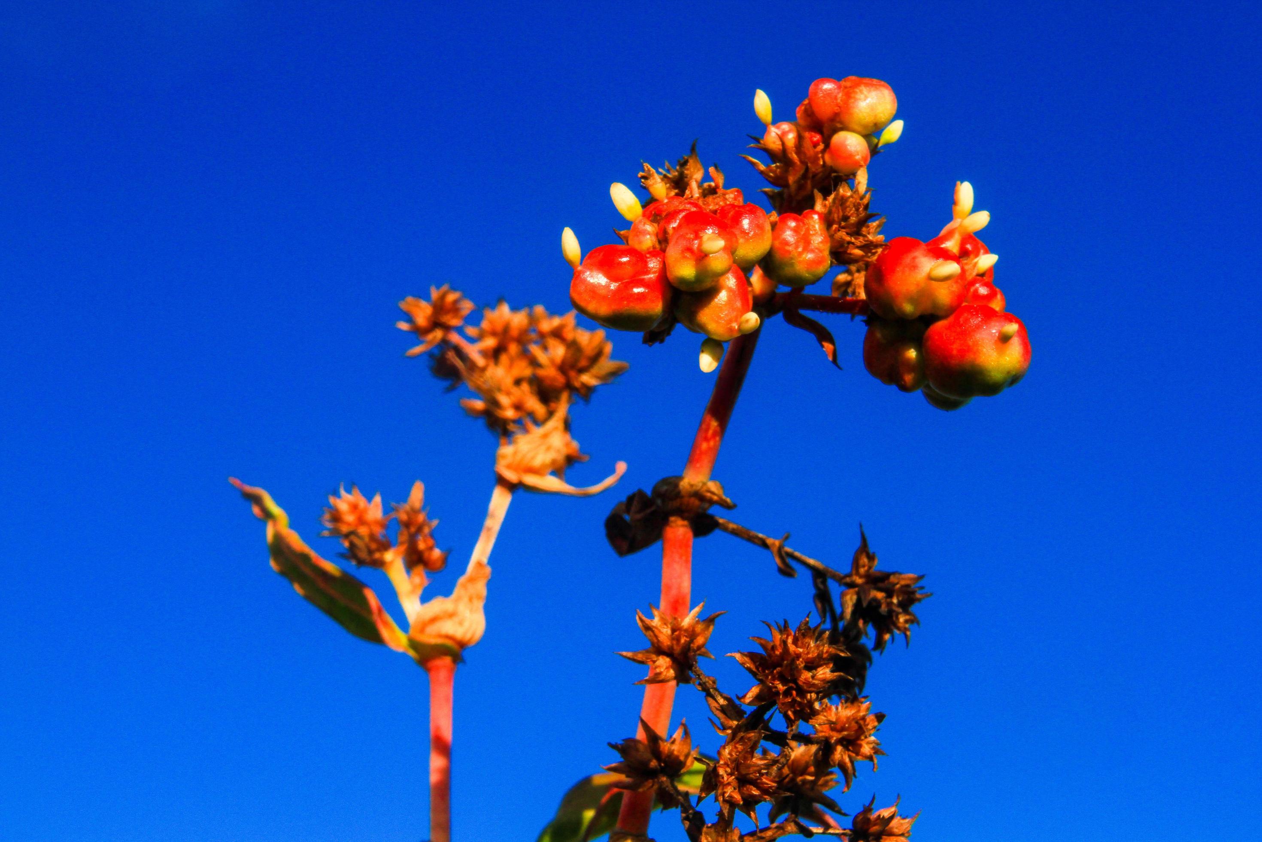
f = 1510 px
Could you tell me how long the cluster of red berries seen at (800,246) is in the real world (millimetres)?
approx. 32mm
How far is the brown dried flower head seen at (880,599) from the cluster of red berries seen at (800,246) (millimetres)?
approx. 27mm
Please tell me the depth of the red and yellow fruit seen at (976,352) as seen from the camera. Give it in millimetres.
approx. 98mm
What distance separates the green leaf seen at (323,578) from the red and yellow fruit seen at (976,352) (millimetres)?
approx. 54mm
